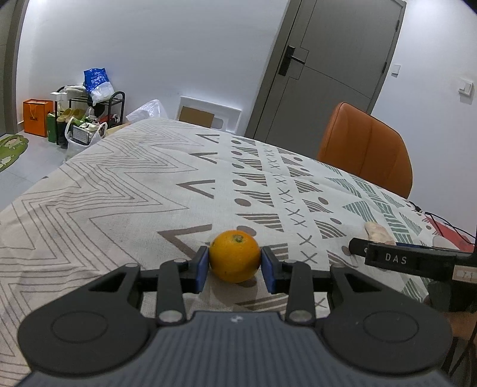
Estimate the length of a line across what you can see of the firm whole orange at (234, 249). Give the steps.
Actual size: about 3.6 cm
Opposite edges: (234, 229), (235, 283)
Size in pixels = sqrt((235 - 234)^2 + (283 - 229)^2) = 54 px
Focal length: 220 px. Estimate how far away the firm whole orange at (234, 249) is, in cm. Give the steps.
Distance from the camera = focal length * actual size / size in pixels = 220 * 3.6 / 54 = 14.7 cm
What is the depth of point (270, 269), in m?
0.111
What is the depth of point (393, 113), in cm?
117.6
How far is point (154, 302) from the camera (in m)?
0.125
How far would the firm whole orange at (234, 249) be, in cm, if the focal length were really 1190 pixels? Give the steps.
Distance from the camera = focal length * actual size / size in pixels = 1190 * 3.6 / 54 = 79.3 cm
